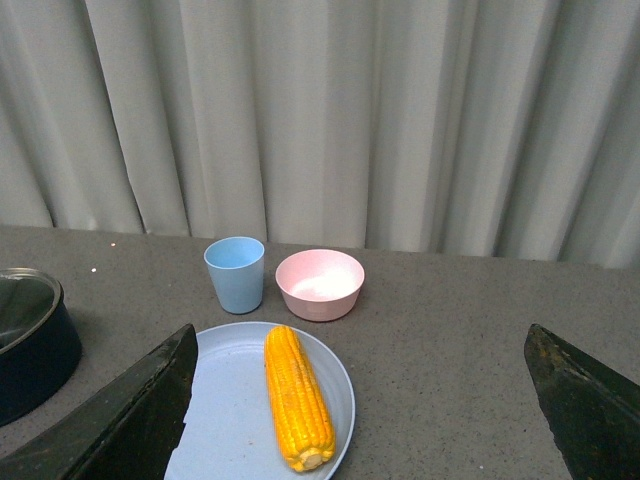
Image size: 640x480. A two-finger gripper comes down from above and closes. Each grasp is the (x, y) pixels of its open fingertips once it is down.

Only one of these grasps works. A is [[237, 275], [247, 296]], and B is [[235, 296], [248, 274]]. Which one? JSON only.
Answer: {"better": "A", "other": "slips"}

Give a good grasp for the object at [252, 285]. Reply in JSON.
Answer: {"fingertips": [[203, 287], [271, 279]]}

